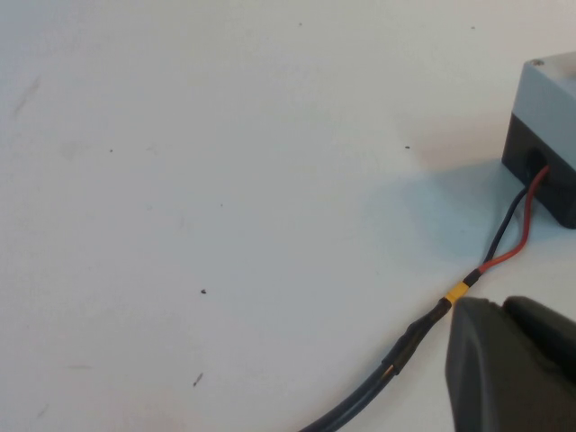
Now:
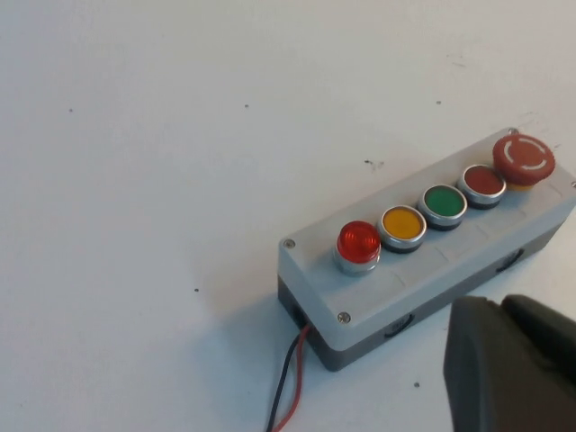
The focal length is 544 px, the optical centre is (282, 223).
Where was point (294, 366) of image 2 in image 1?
[520, 216]
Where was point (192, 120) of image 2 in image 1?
[413, 30]
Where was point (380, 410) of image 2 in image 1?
out of view
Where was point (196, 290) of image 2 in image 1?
[407, 147]
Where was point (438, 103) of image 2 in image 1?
out of view
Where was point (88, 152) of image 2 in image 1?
[310, 47]
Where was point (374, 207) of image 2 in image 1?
out of view
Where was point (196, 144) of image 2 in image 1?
[416, 47]
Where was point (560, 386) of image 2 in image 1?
on the gripper
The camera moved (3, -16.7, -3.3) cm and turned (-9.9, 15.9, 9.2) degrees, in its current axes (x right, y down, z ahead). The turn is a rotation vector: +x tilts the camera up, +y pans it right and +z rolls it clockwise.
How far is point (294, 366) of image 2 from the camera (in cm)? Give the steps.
Same point in image 1: (520, 216)
Lens distortion: small
Corrected for the turn = (520, 216) rotated by (9.9, -15.9, -9.2) degrees = (348, 100)
Parallax in y = 100 − 366 = -266 px
Pixels from centre = 100 − 223 = -123 px
Depth = (focal length × move down − pixels from centre × move ahead) / parallax = (544 × (-16.7) − (-123) × (-3.3)) / (-266) = (-9084.8 − 405.9) / (-266) = -9490.7 / (-266) = 35.7 cm
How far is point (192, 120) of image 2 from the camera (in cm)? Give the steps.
Same point in image 1: (413, 30)
Lens distortion: small
Corrected for the turn = (413, 30) rotated by (9.9, -15.9, -9.2) degrees = (222, -86)
Parallax in y = -86 − 120 = -206 px
Pixels from centre = -86 − 223 = -309 px
Depth = (focal length × move down − pixels from centre × move ahead) / parallax = (544 × (-16.7) − (-309) × (-3.3)) / (-206) = (-9084.8 − 1019.7) / (-206) = -10104.5 / (-206) = 49.1 cm
